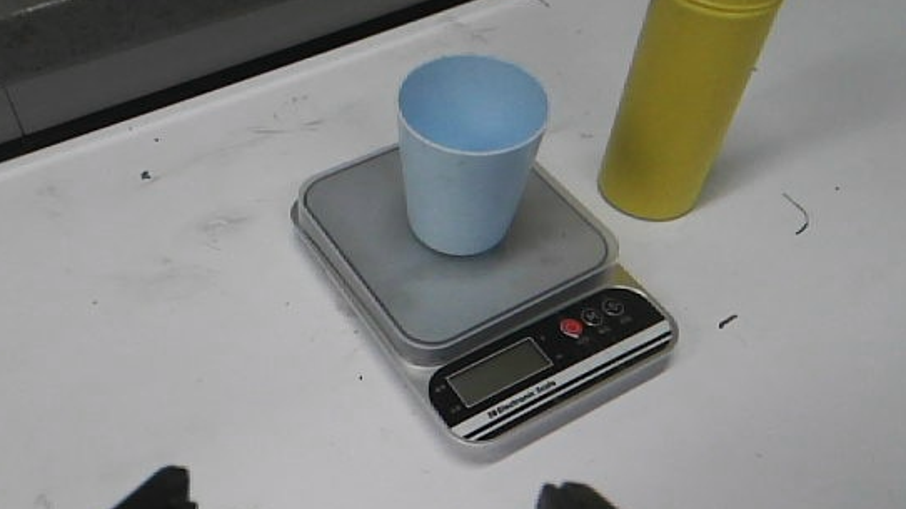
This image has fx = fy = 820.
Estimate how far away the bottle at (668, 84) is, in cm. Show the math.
Real span ≈ 6.1 cm
Opposite edges: (630, 72), (736, 107)
Apparent span = √((736 - 630)² + (107 - 72)²) = 112 px
Depth = focal length · real span / apparent span = 820 · 6.1 / 112 = 44.7 cm
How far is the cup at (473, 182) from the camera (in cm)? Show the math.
Real span ≈ 10.1 cm
Opposite edges: (473, 55), (473, 254)
Apparent span = 254 - 55 = 199 px
Depth = focal length · real span / apparent span = 820 · 10.1 / 199 = 41.6 cm
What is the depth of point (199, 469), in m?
0.41
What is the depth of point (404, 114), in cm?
40.7
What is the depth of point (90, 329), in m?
0.47
